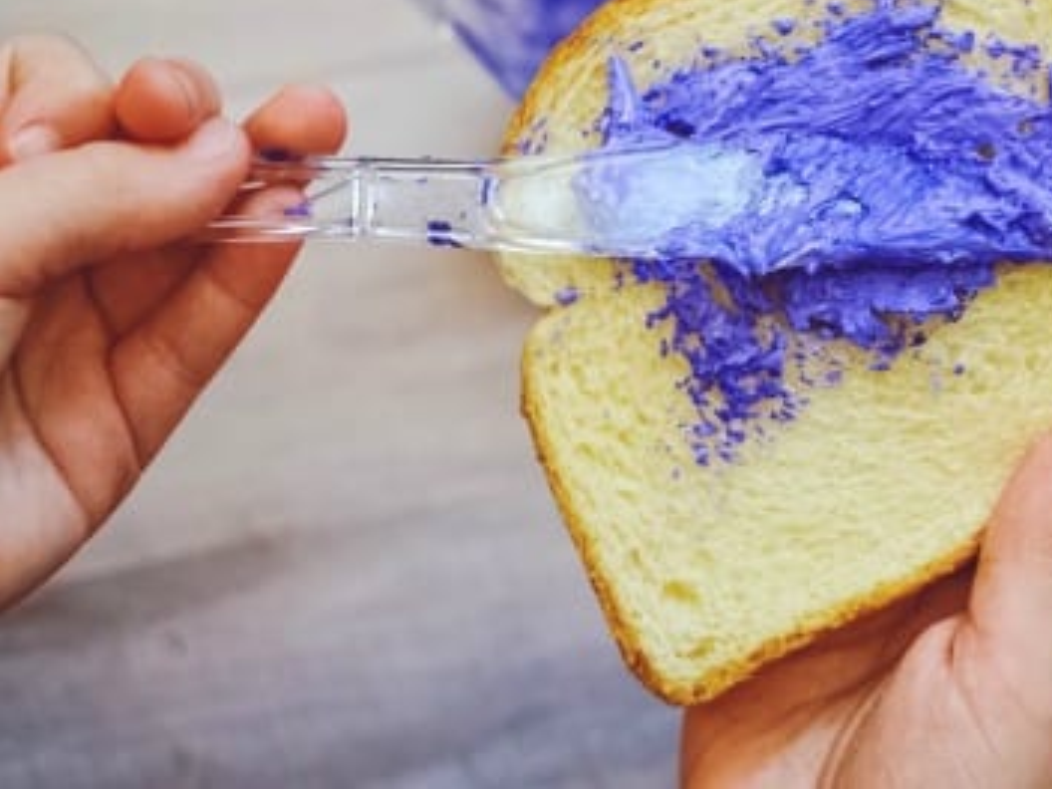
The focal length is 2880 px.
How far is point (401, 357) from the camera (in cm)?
56.2
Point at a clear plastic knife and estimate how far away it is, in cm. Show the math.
Location: (509, 204)
Edges: (210, 222), (760, 192)
Apparent size = √((760 − 210)² + (222 − 192)²) = 551 px
Real size ≈ 8.7 cm
Depth = focal length × real size / apparent size = 2880 × 8.7 / 551 = 45.5 cm
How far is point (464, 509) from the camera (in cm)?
55.4
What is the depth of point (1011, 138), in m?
0.46
